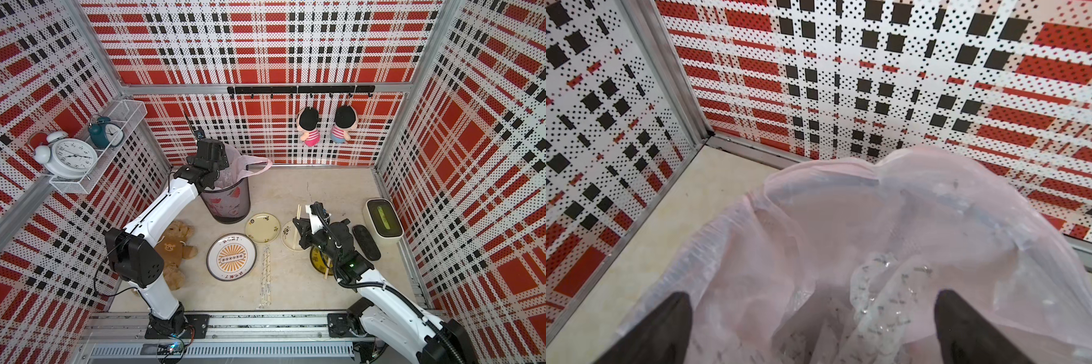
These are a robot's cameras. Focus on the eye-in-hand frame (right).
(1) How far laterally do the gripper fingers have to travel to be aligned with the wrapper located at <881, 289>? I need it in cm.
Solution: For the wrapper located at <881, 289>: 5.5 centimeters to the right.
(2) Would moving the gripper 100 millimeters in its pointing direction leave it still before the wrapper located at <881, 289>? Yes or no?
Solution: no
